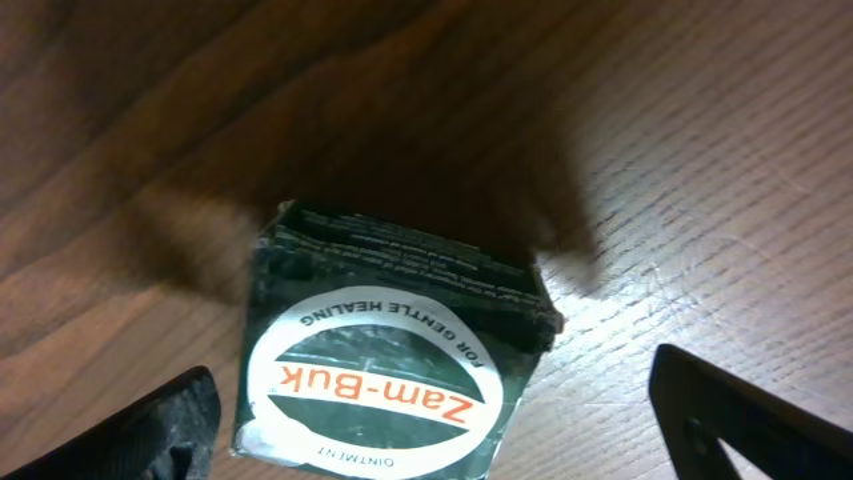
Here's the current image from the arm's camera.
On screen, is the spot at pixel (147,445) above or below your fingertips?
below
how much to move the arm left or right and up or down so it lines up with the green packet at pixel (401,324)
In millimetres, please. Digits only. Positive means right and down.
(-4, -19)
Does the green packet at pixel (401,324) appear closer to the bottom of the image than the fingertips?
no
